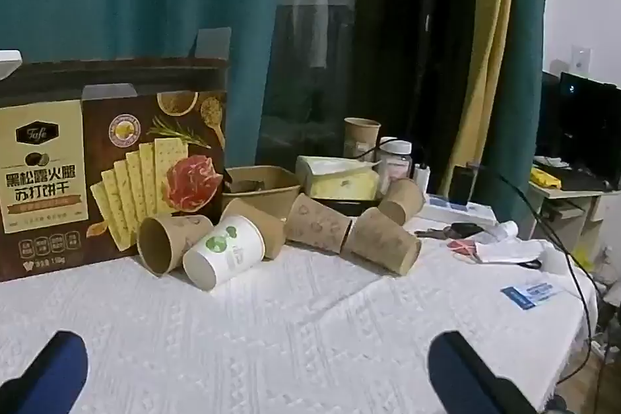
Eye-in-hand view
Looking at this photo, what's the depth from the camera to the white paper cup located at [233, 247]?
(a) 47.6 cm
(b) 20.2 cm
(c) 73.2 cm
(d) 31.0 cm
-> (a) 47.6 cm
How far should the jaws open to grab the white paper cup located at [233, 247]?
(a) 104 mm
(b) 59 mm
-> (b) 59 mm
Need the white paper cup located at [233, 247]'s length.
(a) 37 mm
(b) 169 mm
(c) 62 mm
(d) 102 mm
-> (d) 102 mm
